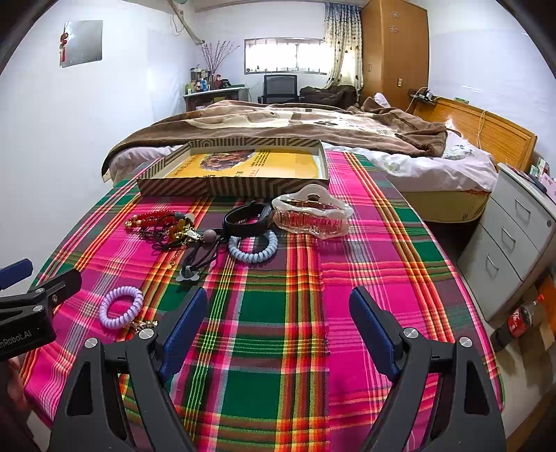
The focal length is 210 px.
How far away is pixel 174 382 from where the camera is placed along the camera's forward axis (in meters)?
0.113

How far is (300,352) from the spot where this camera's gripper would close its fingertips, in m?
0.053

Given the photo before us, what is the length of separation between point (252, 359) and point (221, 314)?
0.047m

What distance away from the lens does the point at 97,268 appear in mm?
193

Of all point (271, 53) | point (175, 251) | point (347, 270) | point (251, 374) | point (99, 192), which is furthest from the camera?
point (271, 53)

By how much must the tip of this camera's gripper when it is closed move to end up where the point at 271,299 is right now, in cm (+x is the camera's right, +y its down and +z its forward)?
(-0.5, 2.0, 4.6)

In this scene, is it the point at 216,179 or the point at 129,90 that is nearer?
the point at 216,179

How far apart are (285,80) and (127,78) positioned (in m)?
1.868

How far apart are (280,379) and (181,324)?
8.7cm

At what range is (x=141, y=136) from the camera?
72.8cm

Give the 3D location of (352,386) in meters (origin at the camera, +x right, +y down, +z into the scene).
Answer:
(0.053, 0.105, 0.113)

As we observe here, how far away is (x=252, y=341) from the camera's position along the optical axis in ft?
0.476

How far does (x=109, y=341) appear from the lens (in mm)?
127

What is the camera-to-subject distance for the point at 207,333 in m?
0.149

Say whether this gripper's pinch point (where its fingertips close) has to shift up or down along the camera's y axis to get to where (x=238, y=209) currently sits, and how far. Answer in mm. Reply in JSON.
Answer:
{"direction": "up", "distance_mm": 66}

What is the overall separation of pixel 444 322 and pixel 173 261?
280 mm

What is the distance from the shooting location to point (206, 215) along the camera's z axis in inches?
10.95

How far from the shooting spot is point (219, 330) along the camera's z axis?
0.151m

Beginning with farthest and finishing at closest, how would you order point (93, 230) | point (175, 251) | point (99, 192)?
point (99, 192), point (93, 230), point (175, 251)

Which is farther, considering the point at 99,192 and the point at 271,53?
the point at 271,53

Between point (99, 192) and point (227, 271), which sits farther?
point (99, 192)

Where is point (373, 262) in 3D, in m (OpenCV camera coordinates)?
(0.102, 0.030, 0.207)

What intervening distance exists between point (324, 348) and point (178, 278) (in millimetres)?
139

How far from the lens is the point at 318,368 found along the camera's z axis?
0.127 m

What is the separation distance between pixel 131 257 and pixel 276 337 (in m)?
0.191

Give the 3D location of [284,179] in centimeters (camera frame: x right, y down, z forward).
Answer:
(1.1, -7.2, 28.3)

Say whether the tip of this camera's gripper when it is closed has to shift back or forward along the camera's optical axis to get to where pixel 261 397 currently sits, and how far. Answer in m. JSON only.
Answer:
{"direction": "back", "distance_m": 0.018}
